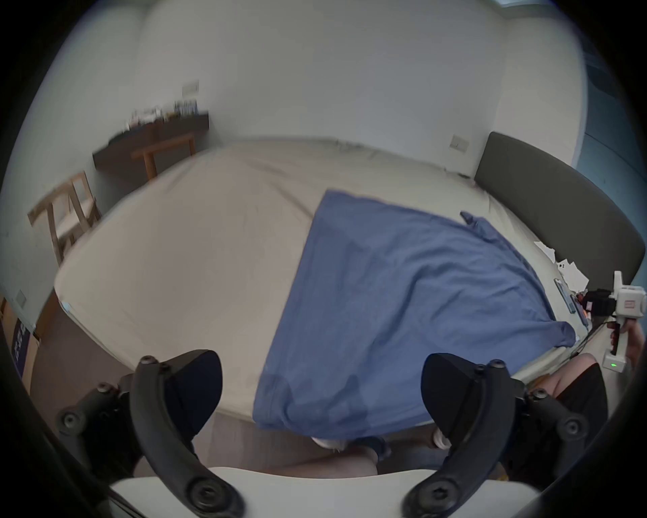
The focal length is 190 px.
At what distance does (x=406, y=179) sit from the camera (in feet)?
2.527

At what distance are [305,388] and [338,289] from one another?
14.7cm

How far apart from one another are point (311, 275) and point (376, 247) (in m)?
0.140

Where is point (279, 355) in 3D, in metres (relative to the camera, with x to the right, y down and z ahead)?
(-0.052, 0.111, 0.202)

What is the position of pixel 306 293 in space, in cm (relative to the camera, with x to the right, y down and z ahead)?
(-2.5, 4.7, 27.0)

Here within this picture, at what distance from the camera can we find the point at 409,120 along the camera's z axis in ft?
3.501

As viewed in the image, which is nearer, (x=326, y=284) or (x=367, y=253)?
(x=326, y=284)

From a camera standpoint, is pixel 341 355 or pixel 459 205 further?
pixel 459 205

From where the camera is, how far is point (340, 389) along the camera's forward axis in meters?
0.179

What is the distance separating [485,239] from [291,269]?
0.572 m

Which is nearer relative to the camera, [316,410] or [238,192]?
[316,410]

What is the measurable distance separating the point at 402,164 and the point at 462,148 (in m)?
0.749

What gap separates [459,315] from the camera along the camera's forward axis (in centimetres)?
25.6

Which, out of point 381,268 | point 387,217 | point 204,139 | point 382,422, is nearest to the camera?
point 382,422

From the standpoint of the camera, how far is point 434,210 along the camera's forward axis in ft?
1.811

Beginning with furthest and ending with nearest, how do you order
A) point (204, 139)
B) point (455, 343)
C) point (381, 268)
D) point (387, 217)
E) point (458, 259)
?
point (204, 139) → point (387, 217) → point (458, 259) → point (381, 268) → point (455, 343)

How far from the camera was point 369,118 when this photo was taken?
1095mm

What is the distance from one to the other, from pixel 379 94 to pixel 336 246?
4.358ft

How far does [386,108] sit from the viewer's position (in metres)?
1.030

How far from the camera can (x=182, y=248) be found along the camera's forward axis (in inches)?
12.09

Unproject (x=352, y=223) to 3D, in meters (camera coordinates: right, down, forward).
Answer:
(0.062, -0.079, 0.406)

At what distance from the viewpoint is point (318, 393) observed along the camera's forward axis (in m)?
0.174

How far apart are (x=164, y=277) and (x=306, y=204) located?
13.82 inches
